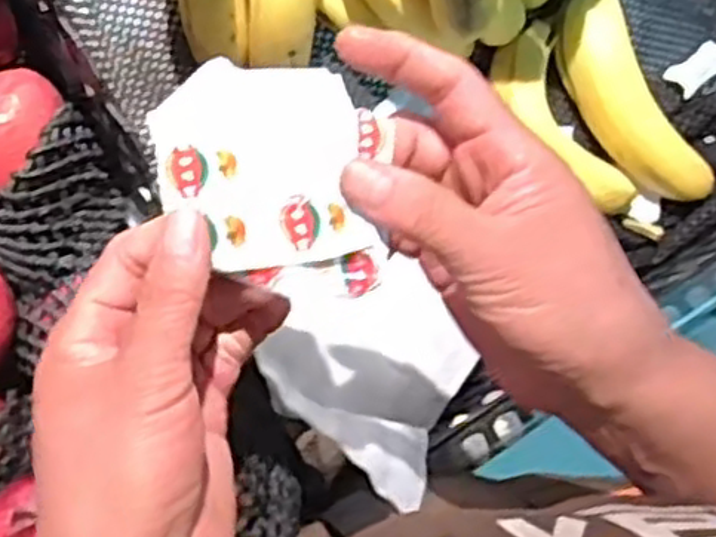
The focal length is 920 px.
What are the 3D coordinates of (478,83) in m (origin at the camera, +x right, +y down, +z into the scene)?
(0.043, -0.068, 0.340)

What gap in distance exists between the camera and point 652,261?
71.1 cm

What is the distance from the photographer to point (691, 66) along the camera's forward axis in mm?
718

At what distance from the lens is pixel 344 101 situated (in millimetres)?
337

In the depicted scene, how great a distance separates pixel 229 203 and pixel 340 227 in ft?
0.134

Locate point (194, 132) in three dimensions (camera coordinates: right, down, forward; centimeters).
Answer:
(-5.8, -4.8, 31.8)

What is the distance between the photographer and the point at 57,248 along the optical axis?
1.500 feet

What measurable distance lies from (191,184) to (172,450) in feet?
0.291

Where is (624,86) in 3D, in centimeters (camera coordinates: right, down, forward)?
(17.8, -12.6, 65.2)

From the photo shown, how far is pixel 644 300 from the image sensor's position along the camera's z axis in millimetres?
344

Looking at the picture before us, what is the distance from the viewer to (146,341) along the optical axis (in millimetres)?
297

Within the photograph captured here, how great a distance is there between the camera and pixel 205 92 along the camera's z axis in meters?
0.333

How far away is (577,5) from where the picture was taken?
636 millimetres

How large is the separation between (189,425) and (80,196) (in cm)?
20.1

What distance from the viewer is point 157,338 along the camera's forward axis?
0.975 ft
